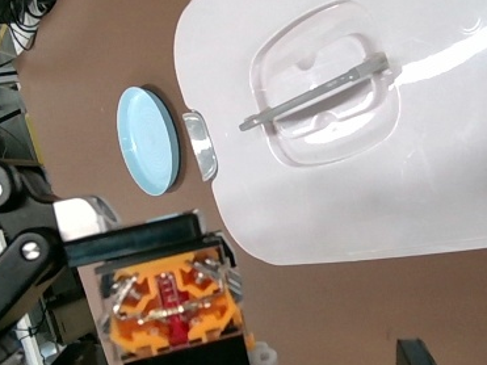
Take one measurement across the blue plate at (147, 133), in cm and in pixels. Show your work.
True span ≈ 18.1 cm
Edges: (131, 88), (165, 191)
Span in the image = √((165 − 131)² + (191 − 88)²) = 108 px
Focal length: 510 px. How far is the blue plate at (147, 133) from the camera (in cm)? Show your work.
Depth = focal length × true span ÷ span in the image = 510 × 18.1 ÷ 108 = 85.5 cm
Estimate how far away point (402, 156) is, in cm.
30.2
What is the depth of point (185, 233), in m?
0.120
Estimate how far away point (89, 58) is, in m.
0.985
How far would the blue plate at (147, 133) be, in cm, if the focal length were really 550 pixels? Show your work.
Depth = focal length × true span ÷ span in the image = 550 × 18.1 ÷ 108 = 92.2 cm
